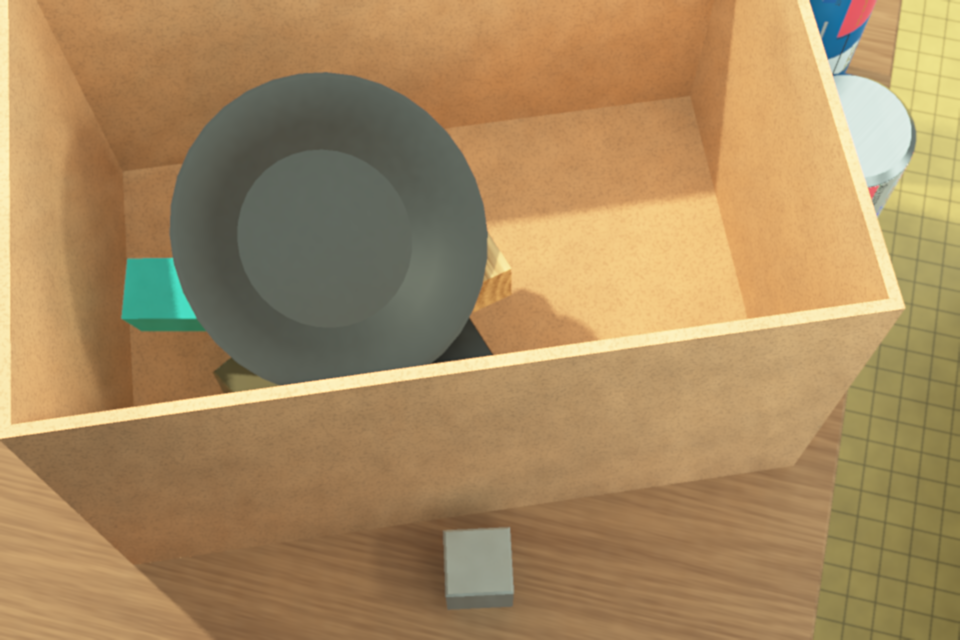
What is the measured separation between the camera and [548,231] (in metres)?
0.810

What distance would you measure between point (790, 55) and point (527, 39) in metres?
0.183

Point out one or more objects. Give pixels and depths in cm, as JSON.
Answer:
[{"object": "cube", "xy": [478, 568], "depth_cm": 69.1}]

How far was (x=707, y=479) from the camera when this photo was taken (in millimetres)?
748

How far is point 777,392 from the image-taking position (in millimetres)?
625

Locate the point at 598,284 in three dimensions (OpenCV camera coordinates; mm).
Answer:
(72, -22, 795)

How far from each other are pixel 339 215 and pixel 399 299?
0.052 m

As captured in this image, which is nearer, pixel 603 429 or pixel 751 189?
pixel 603 429

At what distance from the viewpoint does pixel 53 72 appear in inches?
26.98

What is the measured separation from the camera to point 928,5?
1.760m

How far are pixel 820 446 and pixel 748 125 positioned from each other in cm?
19.1

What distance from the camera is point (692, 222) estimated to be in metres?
0.812

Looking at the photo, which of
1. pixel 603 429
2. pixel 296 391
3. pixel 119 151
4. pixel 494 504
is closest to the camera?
pixel 296 391

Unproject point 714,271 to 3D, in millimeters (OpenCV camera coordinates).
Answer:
(144, -30, 798)

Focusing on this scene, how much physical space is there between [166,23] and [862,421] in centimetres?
106.1

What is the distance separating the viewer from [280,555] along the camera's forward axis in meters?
0.731

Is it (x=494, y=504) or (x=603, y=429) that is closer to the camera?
(x=603, y=429)

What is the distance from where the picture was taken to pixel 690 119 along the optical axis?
2.764 feet
